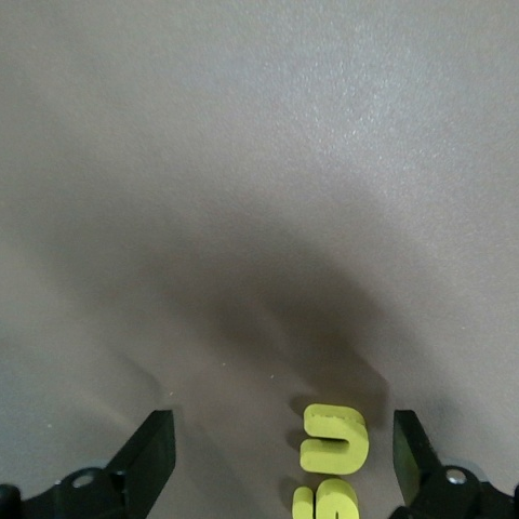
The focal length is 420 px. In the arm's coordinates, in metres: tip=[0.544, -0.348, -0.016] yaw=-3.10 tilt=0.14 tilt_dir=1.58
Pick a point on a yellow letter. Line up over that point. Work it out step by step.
Yellow letter: at (342, 451)
Spot straight below the gripper: (284, 422)
Gap right in the image: about 0.022 m
Gap up in the image: about -0.003 m
Image right, in the arm's axes = (cos(yaw), sin(yaw)) = (cos(-3.10), sin(-3.10)) = (-0.999, -0.042)
Image up, in the arm's axes = (-sin(yaw), cos(yaw)) = (0.042, -0.999)
Move = gap right * image right + gap up * image up = 0.022 * (-0.999, -0.042) + (-0.003) * (0.042, -0.999) = (-0.022, 0.002) m
New position = tip + move = (0.544, -0.348) + (-0.022, 0.002) = (0.522, -0.346) m
Distance to move = sqrt((-0.022)^2 + 0.002^2) = 0.022 m
Already lined up (within 0.02 m)? 0.022 >= 0.02, so no
